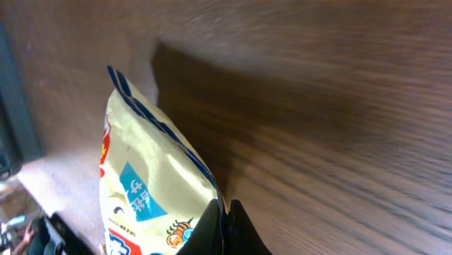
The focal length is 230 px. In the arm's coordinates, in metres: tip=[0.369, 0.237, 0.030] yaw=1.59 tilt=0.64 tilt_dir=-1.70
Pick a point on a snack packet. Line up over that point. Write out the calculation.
Snack packet: at (157, 186)
Going straight down, the gripper lands at: (264, 173)
Offset right in the picture ≈ -0.031 m
Offset up in the picture ≈ 0.004 m
Picture right, in the arm's axes = (cos(yaw), sin(yaw)) = (cos(1.59), sin(1.59)) = (-0.019, 1.000)
Picture up, in the arm's axes = (-sin(yaw), cos(yaw)) = (-1.000, -0.019)
Move = offset right × picture right + offset up × picture up = -0.031 × (-0.019, 1.000) + 0.004 × (-1.000, -0.019) = (-0.003, -0.031) m
Target = tip + move = (0.369, 0.237) + (-0.003, -0.031) = (0.366, 0.206) m
Distance to move = √((-0.003)² + (-0.031)²) = 0.031 m
Lined up before moving (within 0.02 m)? 0.031 ≥ 0.02, so no
